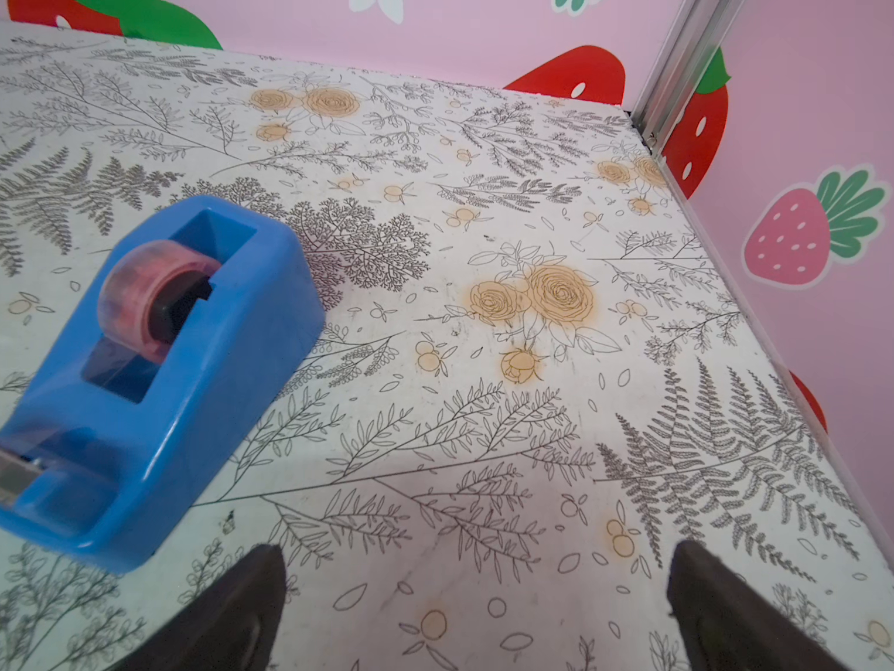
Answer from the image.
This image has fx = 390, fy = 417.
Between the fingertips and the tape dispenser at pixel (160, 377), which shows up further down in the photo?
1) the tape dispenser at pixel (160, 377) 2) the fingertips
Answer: 2) the fingertips
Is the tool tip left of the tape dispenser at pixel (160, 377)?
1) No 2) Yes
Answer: 1) No
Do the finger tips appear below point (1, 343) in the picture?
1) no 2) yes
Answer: 2) yes
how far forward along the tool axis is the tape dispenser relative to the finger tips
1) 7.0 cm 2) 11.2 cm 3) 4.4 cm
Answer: 3) 4.4 cm
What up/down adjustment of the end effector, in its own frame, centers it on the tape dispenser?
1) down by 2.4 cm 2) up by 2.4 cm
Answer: 2) up by 2.4 cm
